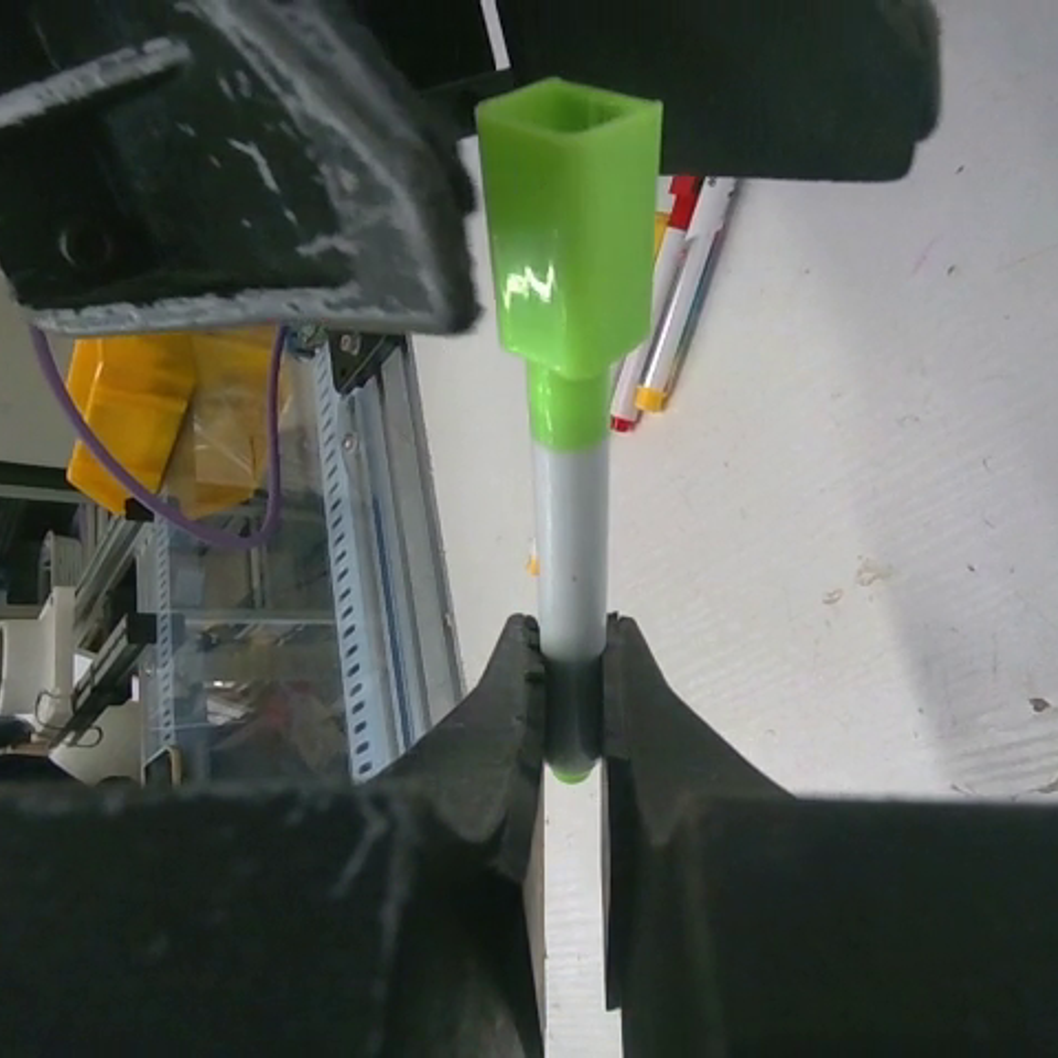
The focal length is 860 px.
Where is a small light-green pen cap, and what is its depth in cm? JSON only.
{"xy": [571, 153], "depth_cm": 6.9}
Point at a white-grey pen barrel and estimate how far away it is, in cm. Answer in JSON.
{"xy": [571, 479], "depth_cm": 9.8}
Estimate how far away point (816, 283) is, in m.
0.252
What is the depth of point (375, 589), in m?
0.454
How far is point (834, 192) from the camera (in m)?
0.248
